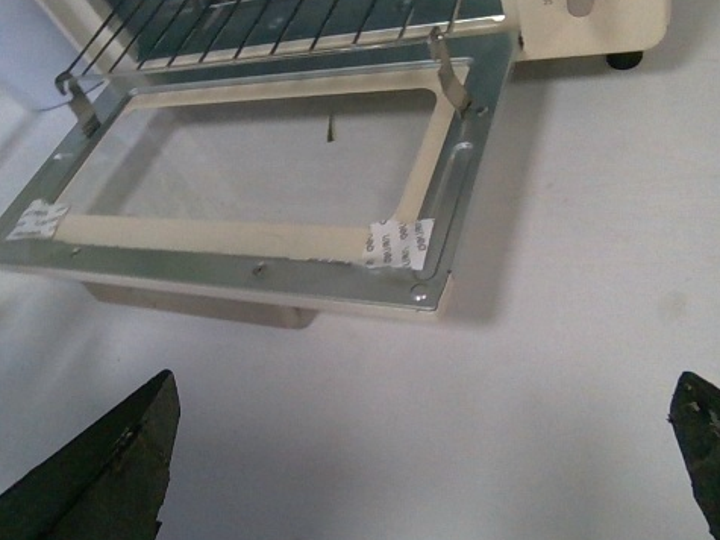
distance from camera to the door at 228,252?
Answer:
Roughly 280 millimeters.
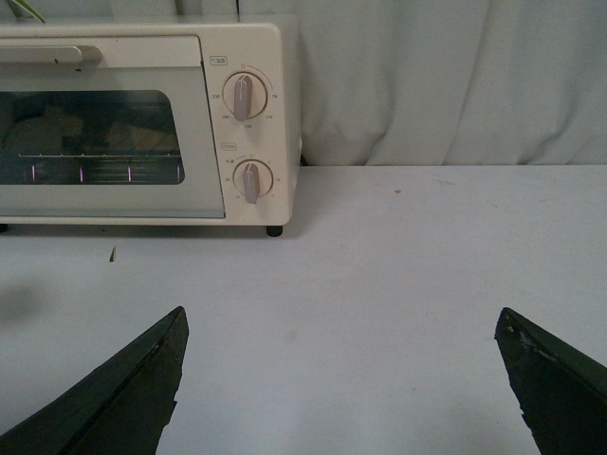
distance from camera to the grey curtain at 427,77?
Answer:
Roughly 497 millimeters.
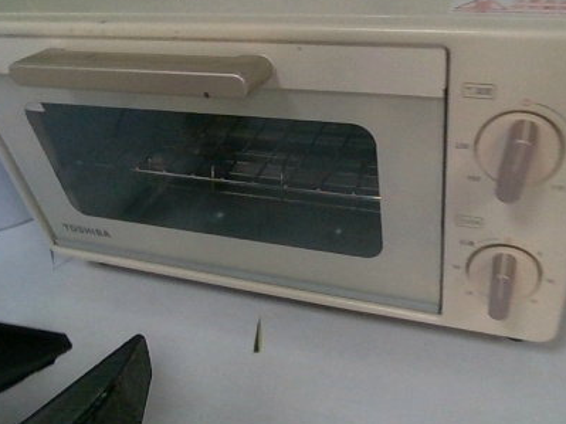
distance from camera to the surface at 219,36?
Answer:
Roughly 267 millimeters.
